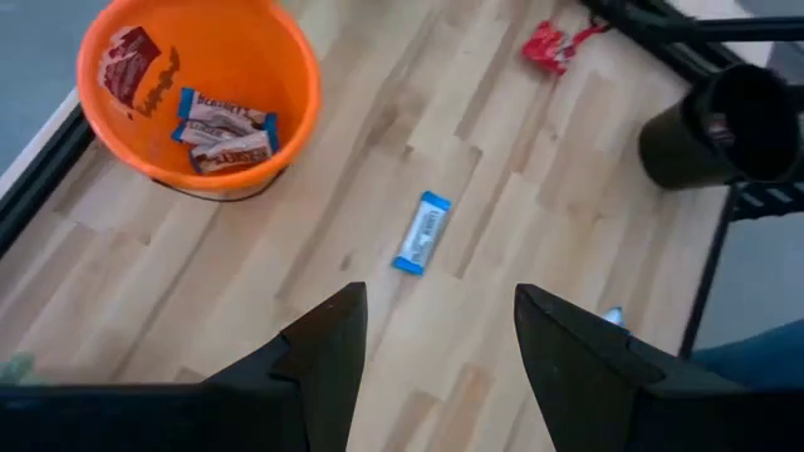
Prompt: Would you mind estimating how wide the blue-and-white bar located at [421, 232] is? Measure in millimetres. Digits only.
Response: 37

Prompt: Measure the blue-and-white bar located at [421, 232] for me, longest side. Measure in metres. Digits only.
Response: 0.098

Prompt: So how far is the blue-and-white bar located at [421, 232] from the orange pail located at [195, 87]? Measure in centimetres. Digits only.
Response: 27.4

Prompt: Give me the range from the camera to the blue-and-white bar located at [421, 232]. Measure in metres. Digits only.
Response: 0.458

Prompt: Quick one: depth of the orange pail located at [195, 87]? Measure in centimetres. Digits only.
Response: 39.8

